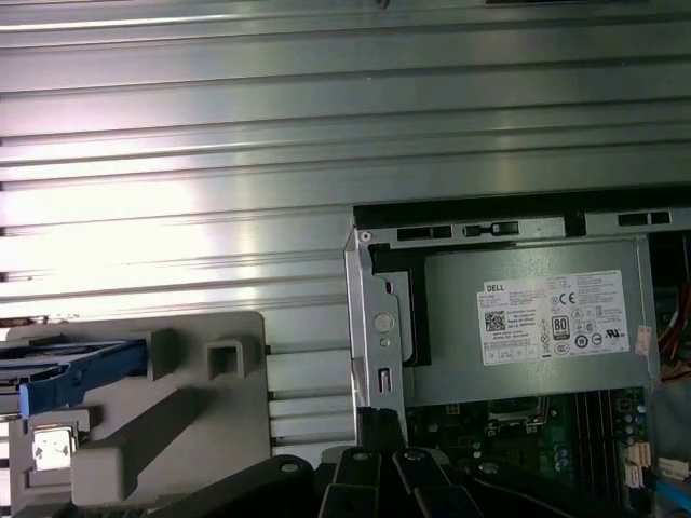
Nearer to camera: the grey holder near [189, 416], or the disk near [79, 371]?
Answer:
disk
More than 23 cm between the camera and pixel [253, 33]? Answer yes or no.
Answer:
Yes.
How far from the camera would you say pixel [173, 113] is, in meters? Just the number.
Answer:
0.379
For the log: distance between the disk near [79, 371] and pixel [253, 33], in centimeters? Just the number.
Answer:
31.3
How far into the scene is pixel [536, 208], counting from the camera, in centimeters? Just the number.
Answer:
21.1
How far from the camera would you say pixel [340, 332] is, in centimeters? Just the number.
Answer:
37.5
